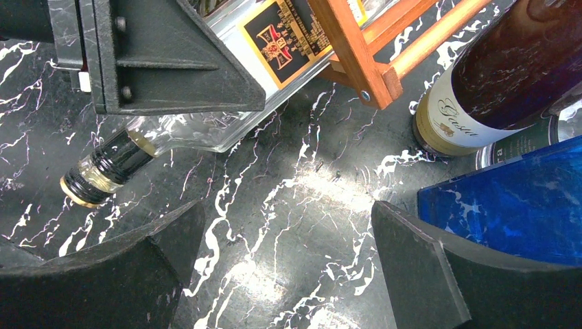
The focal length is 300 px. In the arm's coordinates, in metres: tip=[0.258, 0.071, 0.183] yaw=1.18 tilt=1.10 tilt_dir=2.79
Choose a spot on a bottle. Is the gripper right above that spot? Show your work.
Bottle: pixel (516, 70)
Where the gripper would land: (301, 221)
Gap right in the image ≈ 0.137 m
Gap up in the image ≈ 0.079 m
Image right, in the arm's axes = (cos(yaw), sin(yaw)) = (cos(1.18), sin(1.18)) = (0.381, 0.925)
Image up, in the arm's axes = (-sin(yaw), cos(yaw)) = (-0.925, 0.381)
Move = gap right × image right + gap up × image up = 0.137 × (0.381, 0.925) + 0.079 × (-0.925, 0.381) = (-0.021, 0.157) m
Goal = tip + move = (0.258, 0.071) + (-0.021, 0.157) = (0.237, 0.228) m
Length of the move = √((-0.021)² + 0.157²) = 0.158 m
Lined up (within 0.02 m)? 0.158 ≥ 0.02, so no
